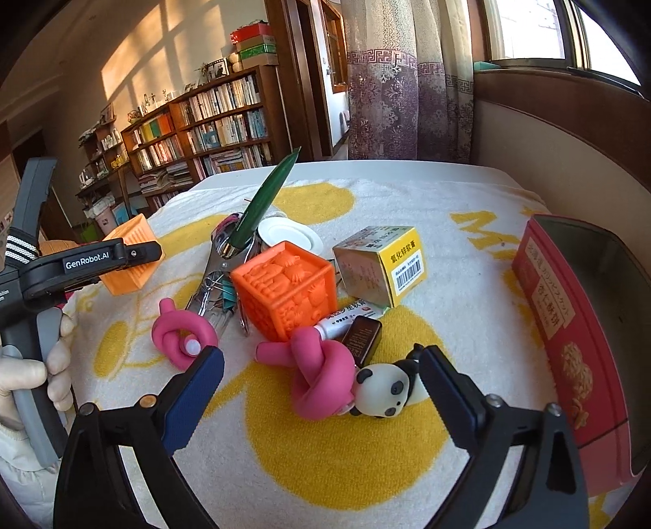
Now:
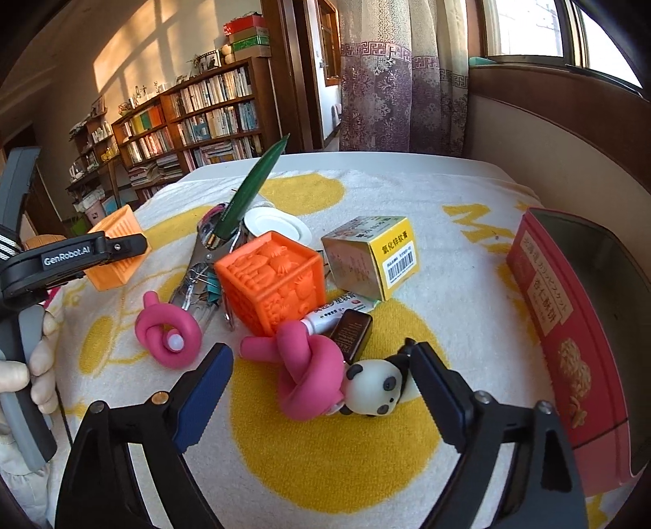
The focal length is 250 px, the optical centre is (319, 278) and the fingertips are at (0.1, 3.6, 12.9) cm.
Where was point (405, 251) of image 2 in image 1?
[413, 259]
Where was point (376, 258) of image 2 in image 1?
[386, 267]
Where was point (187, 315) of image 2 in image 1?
[204, 321]
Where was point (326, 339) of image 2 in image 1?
[338, 344]
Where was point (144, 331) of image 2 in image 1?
[161, 336]
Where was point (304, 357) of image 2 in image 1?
[317, 361]
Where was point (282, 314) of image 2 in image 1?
[296, 321]
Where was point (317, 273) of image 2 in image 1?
[329, 281]
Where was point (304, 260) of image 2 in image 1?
[317, 269]
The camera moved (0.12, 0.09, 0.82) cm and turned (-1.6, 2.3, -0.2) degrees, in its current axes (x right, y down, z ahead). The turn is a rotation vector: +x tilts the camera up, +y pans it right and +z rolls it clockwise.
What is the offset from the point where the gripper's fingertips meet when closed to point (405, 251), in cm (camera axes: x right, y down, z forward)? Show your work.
Same point in image 1: (413, 259)
Lens distortion: small
Without the rotation = (413, 259) rotated by (1.6, -2.3, 0.2) degrees = (402, 253)
Disparity in x = 402 − 405 = -3 px, too small to triangulate
Estimated depth ≈ 16.5 cm
Right of the camera ≈ 5.9 cm
Down from the camera ≈ -1.8 cm
From the fingertips = (right, down, depth) − fingertips = (5.9, -1.8, 16.5) − (0.1, 3.6, 12.9) = (5.8, -5.4, 3.6) cm
Is that point where the fingertips would close? no
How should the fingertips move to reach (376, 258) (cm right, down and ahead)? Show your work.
Same point in image 1: (386, 267)
Lens distortion: small
Without the rotation = (386, 267) rotated by (1.6, -2.3, 0.2) degrees = (375, 260)
Disparity in y = 260 − 258 = 2 px, too small to triangulate
Estimated depth ≈ 15.0 cm
Right of the camera = (x − centre x) × depth ÷ focal length = (376 − 319) × 15.0 ÷ 250 = 3.4 cm
Down from the camera = (y − centre y) × depth ÷ focal length = (258 − 278) × 15.0 ÷ 250 = -1.2 cm
From the fingertips = (right, down, depth) − fingertips = (3.4, -1.2, 15.0) − (0.1, 3.6, 12.9) = (3.3, -4.8, 2.1) cm
Is that point where the fingertips would close? no
